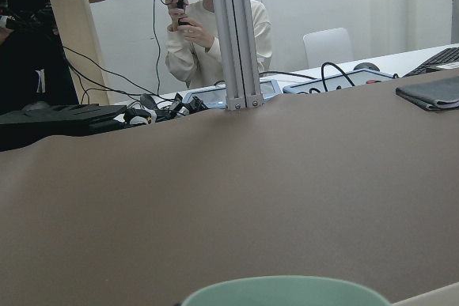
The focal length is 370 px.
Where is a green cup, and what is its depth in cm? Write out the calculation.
Location: (271, 290)
Endpoints: (198, 290), (372, 290)
Size in pixels = 372 - 198 = 174 px
Actual size ~ 12.5 cm
Distance from the camera = focal length * actual size / size in pixels = 370 * 12.5 / 174 = 26.6 cm
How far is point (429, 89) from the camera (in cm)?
62.9
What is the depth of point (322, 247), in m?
0.303
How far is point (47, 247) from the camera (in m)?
0.350
